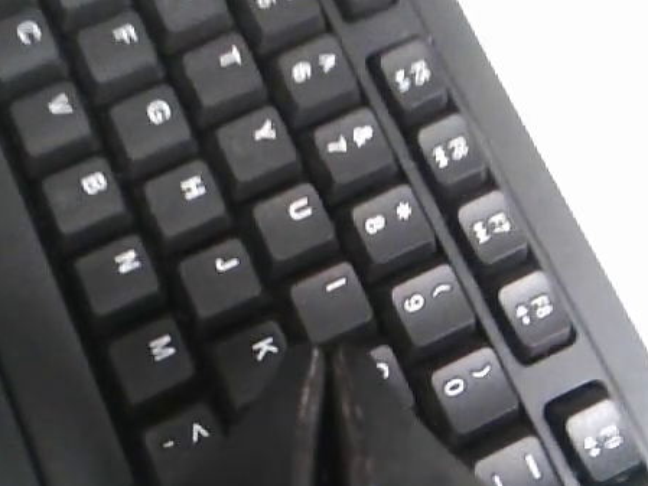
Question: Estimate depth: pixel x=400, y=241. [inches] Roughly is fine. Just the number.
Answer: 6

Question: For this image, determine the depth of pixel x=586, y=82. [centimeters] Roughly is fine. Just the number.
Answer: 19

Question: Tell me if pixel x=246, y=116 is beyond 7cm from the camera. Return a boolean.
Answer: true

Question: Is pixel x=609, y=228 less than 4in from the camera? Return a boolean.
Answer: false

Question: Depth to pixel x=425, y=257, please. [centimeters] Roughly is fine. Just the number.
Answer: 15

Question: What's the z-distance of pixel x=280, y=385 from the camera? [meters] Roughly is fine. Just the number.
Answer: 0.10

